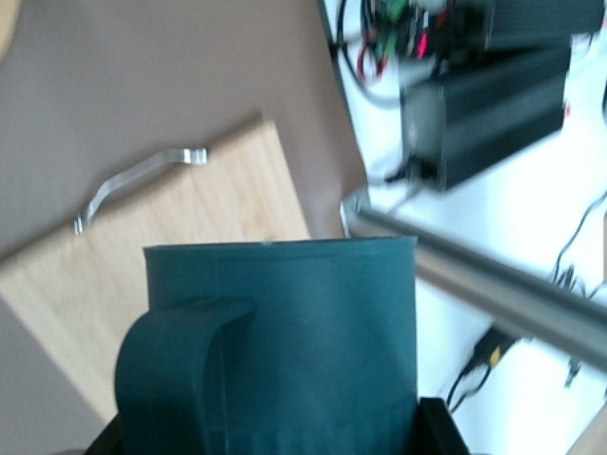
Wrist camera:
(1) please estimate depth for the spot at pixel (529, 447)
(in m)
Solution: 1.167
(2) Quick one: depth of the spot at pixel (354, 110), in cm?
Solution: 51.5
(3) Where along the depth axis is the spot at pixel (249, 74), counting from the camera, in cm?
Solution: 42.6
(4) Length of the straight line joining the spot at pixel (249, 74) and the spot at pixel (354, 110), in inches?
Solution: 5.2
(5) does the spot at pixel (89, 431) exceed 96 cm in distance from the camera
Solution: no
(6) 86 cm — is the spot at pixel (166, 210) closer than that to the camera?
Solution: yes
